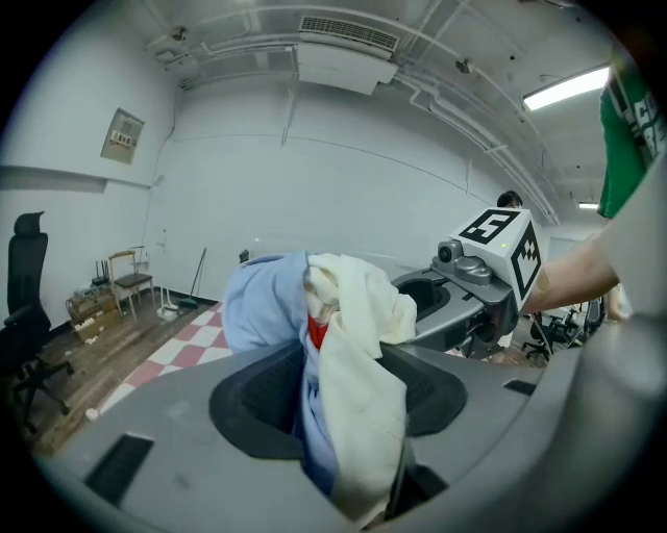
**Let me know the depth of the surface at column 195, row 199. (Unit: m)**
From the lens, the surface at column 195, row 199 is about 1.411 meters away.

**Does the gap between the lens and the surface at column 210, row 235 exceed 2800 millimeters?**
no

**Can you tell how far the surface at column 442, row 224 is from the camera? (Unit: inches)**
The surface at column 442, row 224 appears at a camera distance of 74.2 inches.

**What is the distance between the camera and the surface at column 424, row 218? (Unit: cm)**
The depth of the surface at column 424, row 218 is 183.5 centimeters.

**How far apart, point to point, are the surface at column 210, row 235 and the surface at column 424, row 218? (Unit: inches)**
Taking depth into account, the surface at column 210, row 235 and the surface at column 424, row 218 are 104.3 inches apart.

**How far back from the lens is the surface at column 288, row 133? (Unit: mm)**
The distance from the camera to the surface at column 288, row 133 is 1437 millimeters.

